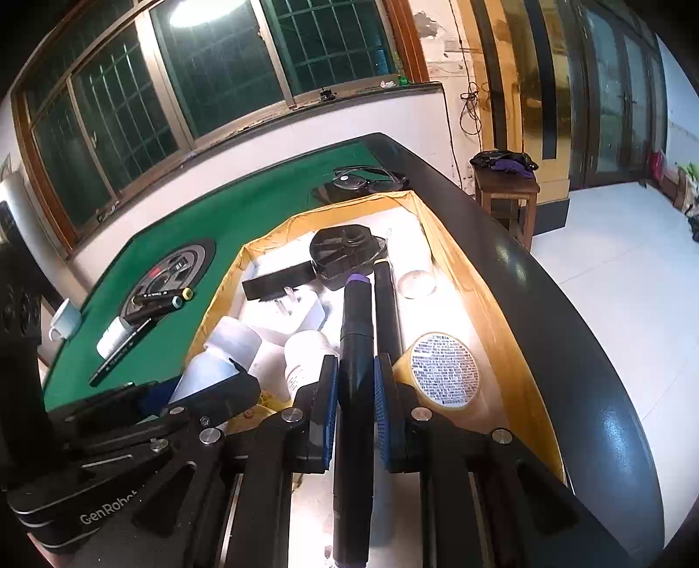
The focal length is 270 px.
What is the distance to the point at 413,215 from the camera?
22.8cm

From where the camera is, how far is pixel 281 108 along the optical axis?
1110 millimetres

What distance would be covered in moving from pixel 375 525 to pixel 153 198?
168.6cm

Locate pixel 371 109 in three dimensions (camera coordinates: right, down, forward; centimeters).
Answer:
(10.4, -93.0, 110.6)

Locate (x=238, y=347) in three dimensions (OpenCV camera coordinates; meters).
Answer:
(-0.059, 0.027, 0.132)

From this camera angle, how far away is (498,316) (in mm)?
118

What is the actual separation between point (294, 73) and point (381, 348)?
1.495 m

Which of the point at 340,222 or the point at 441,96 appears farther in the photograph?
the point at 441,96

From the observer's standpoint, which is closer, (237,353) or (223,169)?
(237,353)

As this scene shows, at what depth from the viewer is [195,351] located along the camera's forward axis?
167 millimetres

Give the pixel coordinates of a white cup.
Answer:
(66,319)

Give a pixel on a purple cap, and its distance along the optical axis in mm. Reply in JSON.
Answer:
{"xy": [356, 332], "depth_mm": 125}

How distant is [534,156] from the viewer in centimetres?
99.1

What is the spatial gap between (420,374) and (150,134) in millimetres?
1840

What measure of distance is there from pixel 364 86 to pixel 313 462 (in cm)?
150.9

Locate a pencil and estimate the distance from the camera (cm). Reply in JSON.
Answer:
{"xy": [122, 350], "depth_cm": 24.5}

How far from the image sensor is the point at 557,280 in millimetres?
1051

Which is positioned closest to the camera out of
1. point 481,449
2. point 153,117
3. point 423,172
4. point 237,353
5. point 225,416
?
point 481,449

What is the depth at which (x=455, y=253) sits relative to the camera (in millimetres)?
167

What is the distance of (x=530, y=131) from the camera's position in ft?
2.968

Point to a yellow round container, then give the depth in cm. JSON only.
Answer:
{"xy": [441, 372], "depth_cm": 11.1}
